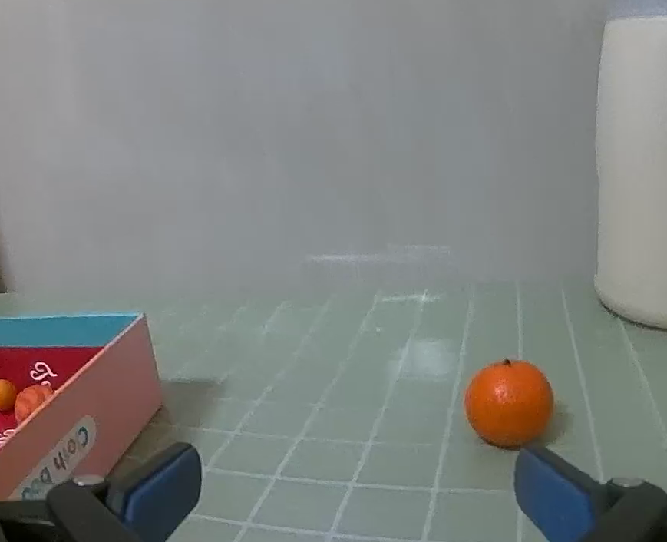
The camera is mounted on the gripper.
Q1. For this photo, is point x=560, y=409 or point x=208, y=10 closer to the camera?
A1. Point x=560, y=409 is the nearer one.

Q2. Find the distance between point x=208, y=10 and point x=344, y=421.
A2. It's about 41.6 centimeters.

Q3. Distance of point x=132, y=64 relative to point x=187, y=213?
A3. I get 17.1 centimeters.

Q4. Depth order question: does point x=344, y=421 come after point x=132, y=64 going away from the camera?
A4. nope

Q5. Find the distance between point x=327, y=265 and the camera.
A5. Somewhere near 53.5 centimeters.

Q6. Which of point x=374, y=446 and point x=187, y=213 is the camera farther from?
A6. Point x=187, y=213, it's more distant.

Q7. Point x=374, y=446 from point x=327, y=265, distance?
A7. It's about 29.0 centimeters.

